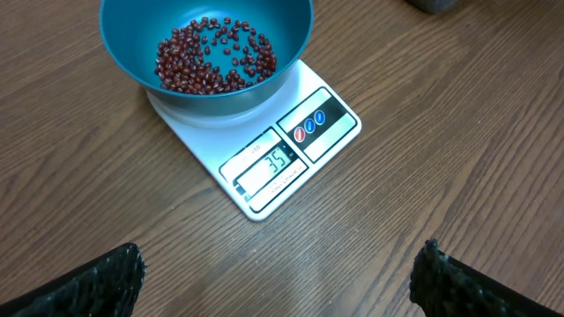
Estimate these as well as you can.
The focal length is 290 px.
Distance and direction, both horizontal and vertical, from the gripper's aim to the blue bowl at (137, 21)?
[A] 132 mm to the left and 71 mm down
[B] 132 mm to the right and 71 mm down
[C] 132 mm to the left and 71 mm up
[D] 132 mm to the right and 71 mm up
C
Horizontally speaking, is the white scale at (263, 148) right of the tool tip?
[A] No
[B] Yes
A
For this image, determine the depth of the white scale.
[A] 275 mm
[B] 581 mm
[C] 130 mm
A
Ignoring left-right and up-down, how far ahead of the fingers along the approach axis is the blue bowl?
[A] 215 mm
[B] 146 mm
A
